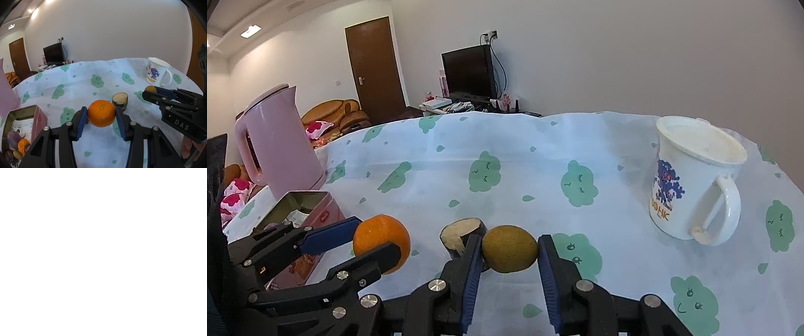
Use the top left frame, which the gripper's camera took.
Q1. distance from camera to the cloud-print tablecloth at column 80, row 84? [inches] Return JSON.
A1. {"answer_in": 10.9}

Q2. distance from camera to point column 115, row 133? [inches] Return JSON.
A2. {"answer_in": 5.4}

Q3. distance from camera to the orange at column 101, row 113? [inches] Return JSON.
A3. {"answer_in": 4.2}

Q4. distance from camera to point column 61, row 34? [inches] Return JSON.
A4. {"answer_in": 48.7}

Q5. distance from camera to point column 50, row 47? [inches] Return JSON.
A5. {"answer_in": 54.5}

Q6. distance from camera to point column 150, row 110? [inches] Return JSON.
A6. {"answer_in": 6.9}

